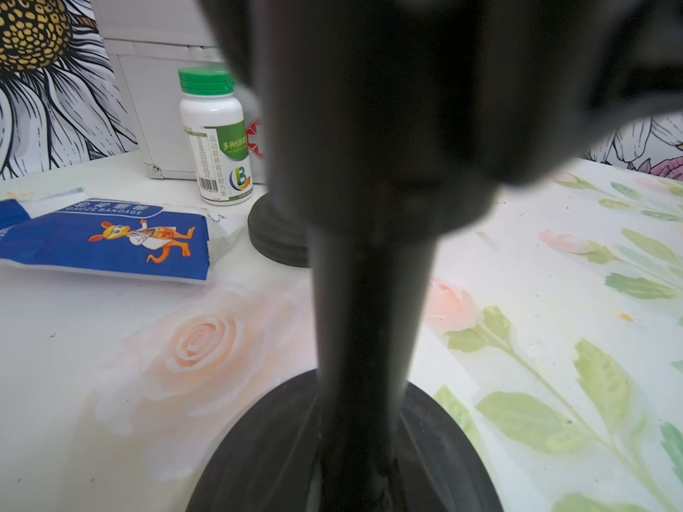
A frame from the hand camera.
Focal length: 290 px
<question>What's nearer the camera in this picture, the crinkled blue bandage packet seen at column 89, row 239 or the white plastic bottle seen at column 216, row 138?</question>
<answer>The crinkled blue bandage packet.</answer>
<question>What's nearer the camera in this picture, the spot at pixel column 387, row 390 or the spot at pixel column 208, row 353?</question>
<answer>The spot at pixel column 387, row 390.</answer>
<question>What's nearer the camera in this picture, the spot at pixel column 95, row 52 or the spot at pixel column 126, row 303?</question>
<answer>The spot at pixel column 126, row 303.</answer>
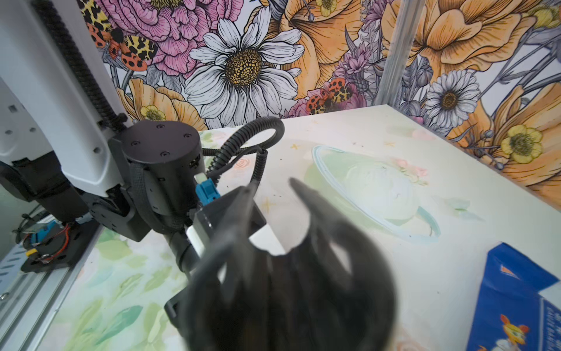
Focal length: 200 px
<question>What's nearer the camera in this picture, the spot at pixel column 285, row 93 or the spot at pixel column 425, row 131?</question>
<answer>The spot at pixel column 425, row 131.</answer>
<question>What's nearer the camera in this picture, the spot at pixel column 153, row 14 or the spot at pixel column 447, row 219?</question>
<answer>The spot at pixel column 447, row 219.</answer>
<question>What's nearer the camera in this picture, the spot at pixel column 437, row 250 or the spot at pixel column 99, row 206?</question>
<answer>The spot at pixel column 99, row 206.</answer>
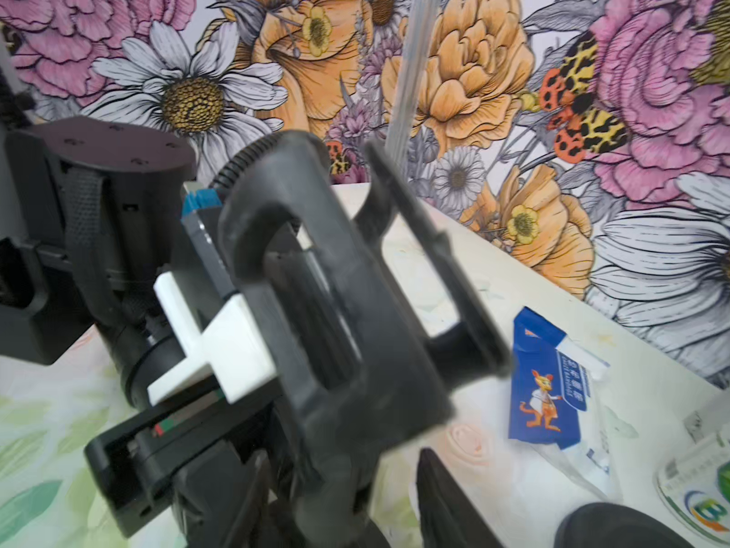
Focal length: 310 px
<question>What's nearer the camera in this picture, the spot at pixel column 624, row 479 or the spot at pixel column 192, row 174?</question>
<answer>The spot at pixel column 192, row 174.</answer>
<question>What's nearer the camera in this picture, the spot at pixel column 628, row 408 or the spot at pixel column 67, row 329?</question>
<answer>The spot at pixel column 67, row 329.</answer>
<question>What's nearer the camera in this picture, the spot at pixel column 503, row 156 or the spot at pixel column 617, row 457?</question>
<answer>The spot at pixel column 617, row 457.</answer>
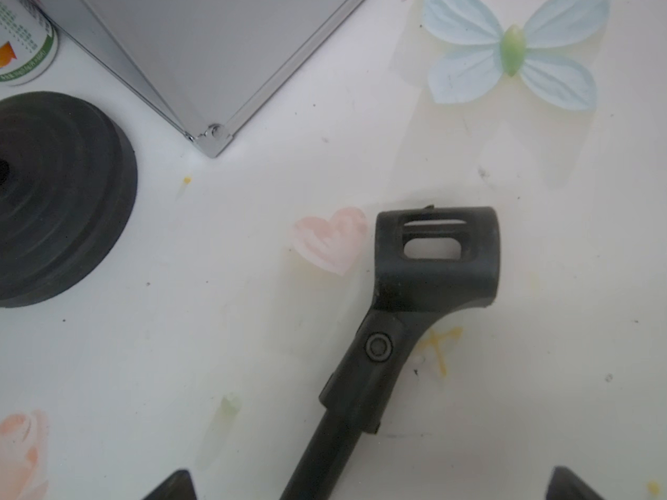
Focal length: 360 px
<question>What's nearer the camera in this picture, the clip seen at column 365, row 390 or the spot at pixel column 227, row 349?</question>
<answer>The clip seen at column 365, row 390.</answer>
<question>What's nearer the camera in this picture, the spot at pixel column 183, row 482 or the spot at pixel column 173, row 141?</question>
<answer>The spot at pixel column 183, row 482.</answer>
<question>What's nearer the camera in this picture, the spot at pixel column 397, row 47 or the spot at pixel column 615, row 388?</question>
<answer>The spot at pixel column 615, row 388.</answer>
